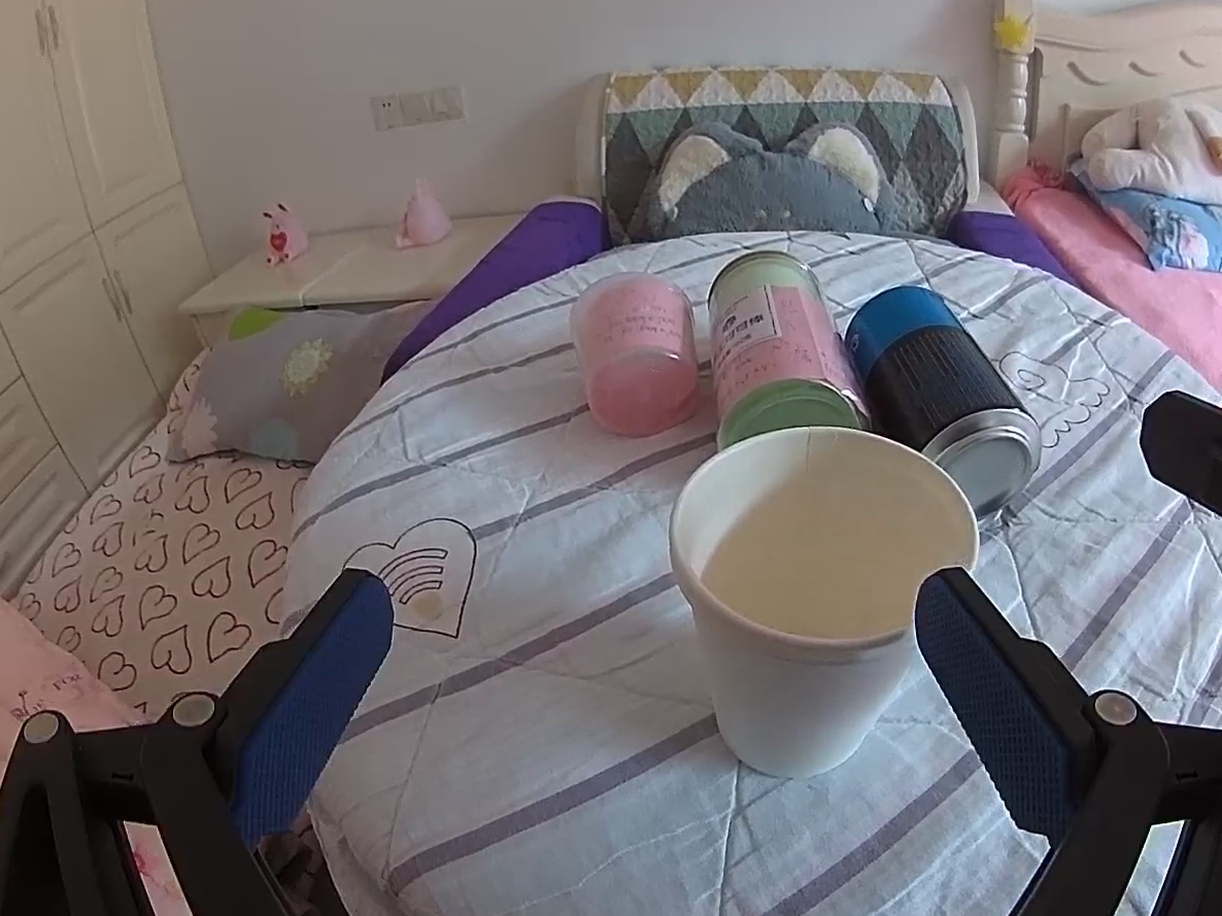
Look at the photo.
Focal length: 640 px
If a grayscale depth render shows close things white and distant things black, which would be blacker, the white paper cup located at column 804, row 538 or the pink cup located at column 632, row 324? the pink cup
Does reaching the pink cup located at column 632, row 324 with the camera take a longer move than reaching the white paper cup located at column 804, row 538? yes
